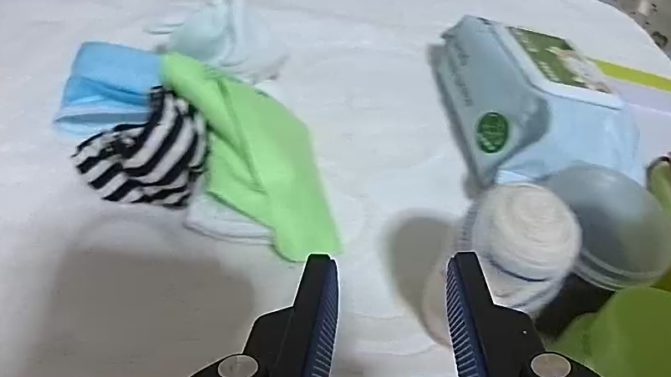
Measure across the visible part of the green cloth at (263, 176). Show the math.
Actual span ≈ 9.3 cm
Edge pixels: (221, 71), (297, 260)
Span in the image = √((297 - 221)² + (260 - 71)²) = 204 px
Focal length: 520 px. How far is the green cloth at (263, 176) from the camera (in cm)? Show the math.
Distance from the camera = focal length · actual span / span in the image = 520 · 9.3 / 204 = 23.7 cm
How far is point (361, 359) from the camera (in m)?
0.198
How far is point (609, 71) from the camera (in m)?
0.399
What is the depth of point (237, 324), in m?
0.195
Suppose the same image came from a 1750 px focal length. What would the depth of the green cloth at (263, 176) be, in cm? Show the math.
Distance from the camera = focal length · actual span / span in the image = 1750 · 9.3 / 204 = 79.8 cm
